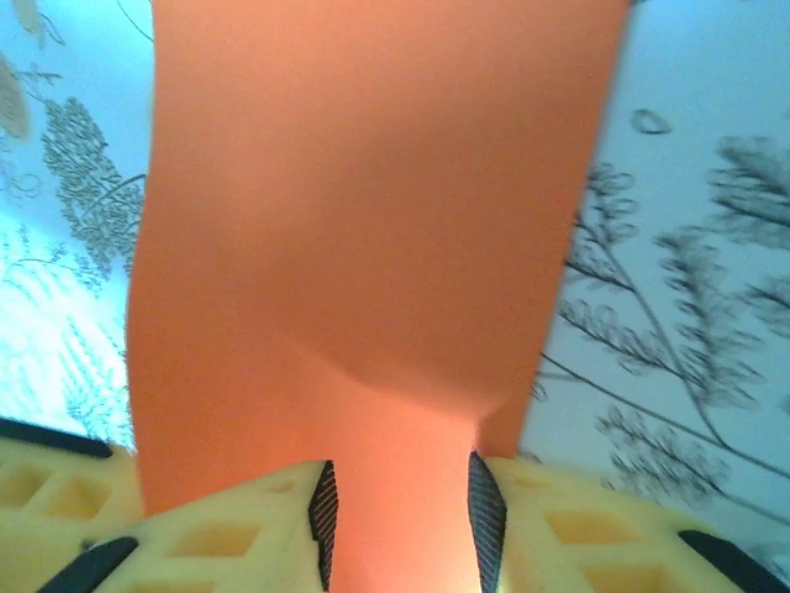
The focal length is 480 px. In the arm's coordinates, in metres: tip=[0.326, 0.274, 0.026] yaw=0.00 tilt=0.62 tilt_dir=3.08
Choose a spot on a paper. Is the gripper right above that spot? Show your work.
Paper: pixel (370, 210)
Going straight down, the gripper lands at: (435, 446)
Error right in the image: about -0.014 m
Error up in the image: about 0.049 m
Image right, in the arm's axes = (cos(yaw), sin(yaw)) = (cos(0.00), sin(0.00)) = (1.000, 0.000)
Image up, in the arm's axes = (-sin(yaw), cos(yaw)) = (0.000, 1.000)
Move = error right * image right + error up * image up = -0.014 * (1.000, 0.000) + 0.049 * (0.000, 1.000) = (-0.014, 0.049) m
Target = tip + move = (0.326, 0.274) + (-0.014, 0.049) = (0.312, 0.323) m
Length of the move = sqrt((-0.014)^2 + 0.049^2) = 0.051 m
Lined up (within 0.02 m)? 0.051 >= 0.02, so no
